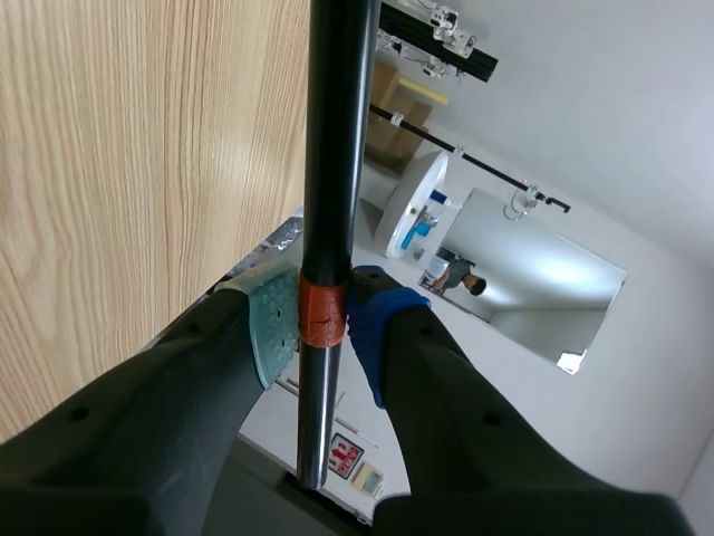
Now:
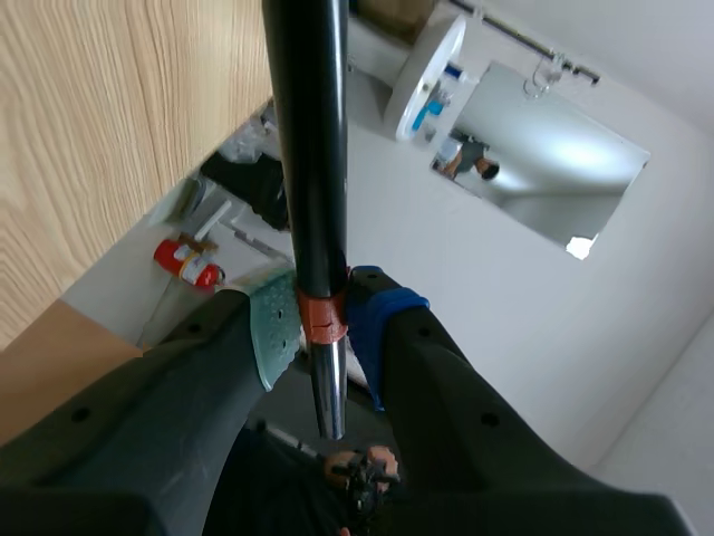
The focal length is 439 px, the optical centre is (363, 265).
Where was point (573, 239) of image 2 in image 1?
[564, 355]
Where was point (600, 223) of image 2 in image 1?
[588, 339]
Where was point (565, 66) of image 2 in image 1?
[538, 196]
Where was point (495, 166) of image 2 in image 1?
[483, 282]
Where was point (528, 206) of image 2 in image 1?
[516, 320]
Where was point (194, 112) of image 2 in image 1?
[206, 250]
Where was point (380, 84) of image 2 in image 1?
[372, 207]
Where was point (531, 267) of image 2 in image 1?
[523, 383]
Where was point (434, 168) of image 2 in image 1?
[423, 283]
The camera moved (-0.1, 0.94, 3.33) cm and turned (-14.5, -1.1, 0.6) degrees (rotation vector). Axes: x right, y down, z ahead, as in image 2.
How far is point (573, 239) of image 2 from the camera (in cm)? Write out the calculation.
Same point in image 1: (564, 355)
Lens distortion: small
With the camera's turn undone = (564, 355) rotated by (14.5, 1.1, -0.6) degrees = (571, 241)
Parallax in x = 571 - 573 = -2 px, too small to triangulate
Estimated depth ~ 222.7 cm
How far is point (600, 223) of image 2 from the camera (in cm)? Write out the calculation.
Same point in image 1: (588, 339)
Lens distortion: small
With the camera's turn undone = (588, 339) rotated by (14.5, 1.1, -0.6) degrees = (597, 225)
Parallax in x = 597 - 600 = -3 px, too small to triangulate
Estimated depth ~ 220.1 cm
